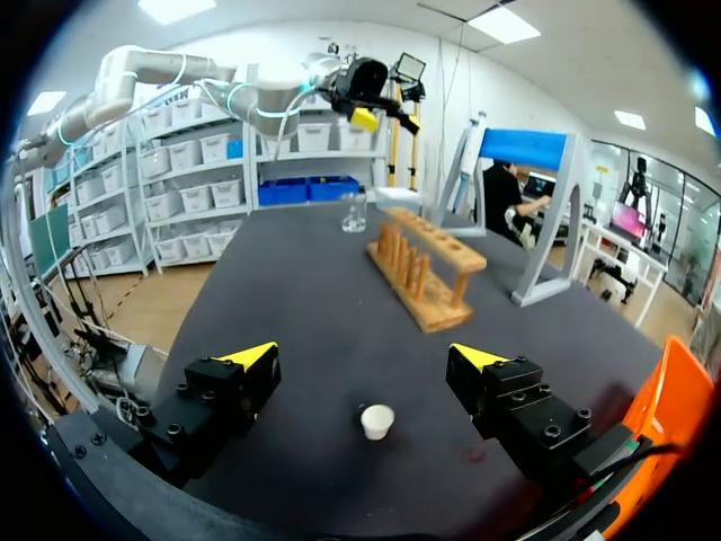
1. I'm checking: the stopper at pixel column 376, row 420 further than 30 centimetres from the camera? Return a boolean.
false
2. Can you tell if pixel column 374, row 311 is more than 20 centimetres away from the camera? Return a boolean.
true
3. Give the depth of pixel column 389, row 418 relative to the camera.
roughly 14.1 centimetres
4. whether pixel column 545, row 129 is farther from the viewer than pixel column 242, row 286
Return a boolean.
true
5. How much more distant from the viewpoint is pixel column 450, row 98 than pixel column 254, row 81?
roughly 91.4 centimetres
